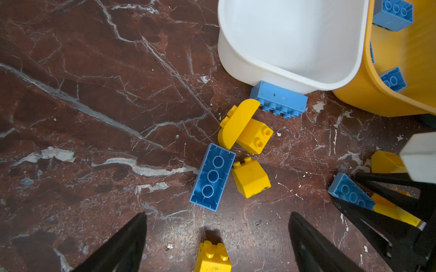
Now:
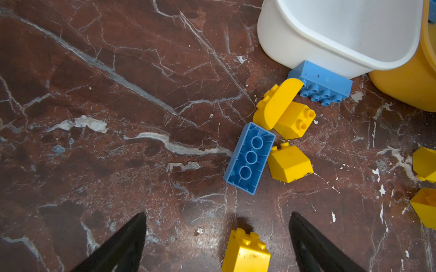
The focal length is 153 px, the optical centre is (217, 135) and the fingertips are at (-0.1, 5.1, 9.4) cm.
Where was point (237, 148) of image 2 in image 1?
[201, 167]
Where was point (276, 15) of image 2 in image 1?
[226, 45]
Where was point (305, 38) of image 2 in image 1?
[254, 66]
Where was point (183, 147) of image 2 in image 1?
[150, 169]
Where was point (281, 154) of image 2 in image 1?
[242, 170]
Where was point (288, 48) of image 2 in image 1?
[244, 71]
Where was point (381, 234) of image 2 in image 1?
[341, 234]
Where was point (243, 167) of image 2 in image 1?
[206, 186]
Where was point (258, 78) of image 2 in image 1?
[222, 96]
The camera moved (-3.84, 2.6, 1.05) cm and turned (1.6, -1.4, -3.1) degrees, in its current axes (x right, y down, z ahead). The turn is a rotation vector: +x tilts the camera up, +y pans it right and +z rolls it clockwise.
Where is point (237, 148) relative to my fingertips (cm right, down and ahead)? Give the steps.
Same point in image 1: (201, 167)
Lens distortion: small
With the camera's turn undone = (201, 167) rotated by (-1.6, 1.4, 3.1) degrees = (203, 171)
Parallax in x = 203 - 237 = -34 px
Pixels from centre = 203 - 217 = -14 px
Depth = (focal length * move right - pixels from centre * move ahead) / parallax = (153 * (-3.84) - (-14) * 1.05) / (-34) = (-587.52 - (-14.7)) / (-34) = -572.82 / (-34) = 16.8 cm
Right of the camera = (x - centre x) * depth / focal length = (237 - 217) * 16.8 / 153 = 2.2 cm
Down from the camera = (y - centre y) * depth / focal length = (148 - 135) * 16.8 / 153 = 1.4 cm
Offset = (right, down, depth) - fingertips = (2.2, 1.4, 16.8) - (-0.1, 5.1, 9.4) = (2.3, -3.7, 7.4) cm
If I closed now, would that point be between the fingertips? no
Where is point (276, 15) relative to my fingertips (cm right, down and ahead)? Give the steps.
Same point in image 1: (226, 45)
Lens distortion: small
With the camera's turn undone = (226, 45) rotated by (-1.6, 1.4, 3.1) degrees = (234, 51)
Parallax in x = 234 - 276 = -42 px
Pixels from centre = 234 - 217 = 17 px
Depth = (focal length * move right - pixels from centre * move ahead) / parallax = (153 * (-3.84) - 17 * 1.05) / (-42) = (-587.52 - 17.85) / (-42) = -605.37 / (-42) = 14.4 cm
Right of the camera: about 5.6 cm
Down from the camera: about -10.5 cm
Offset = (right, down, depth) - fingertips = (5.6, -10.5, 14.4) - (-0.1, 5.1, 9.4) = (5.7, -15.6, 5.0) cm
If I closed now, would that point be between the fingertips? no
